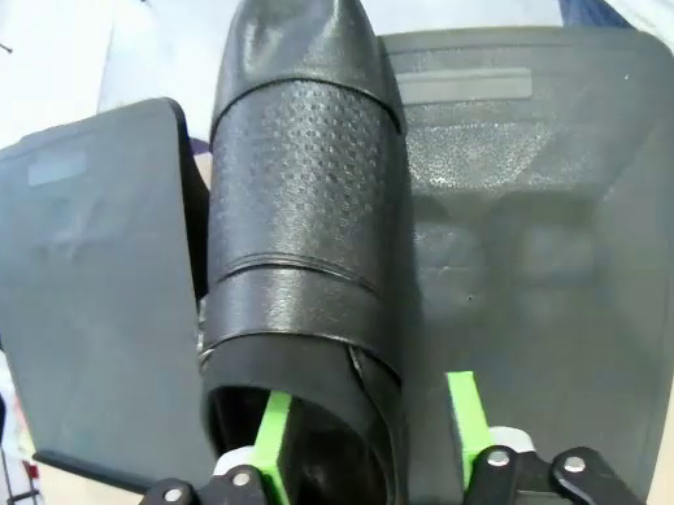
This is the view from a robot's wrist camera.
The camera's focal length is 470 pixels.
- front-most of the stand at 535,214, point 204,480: The stand at 535,214
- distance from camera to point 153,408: 26.6cm
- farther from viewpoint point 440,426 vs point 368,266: Point 440,426
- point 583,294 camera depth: 19.1cm
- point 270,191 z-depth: 15.4cm
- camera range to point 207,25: 151.9cm
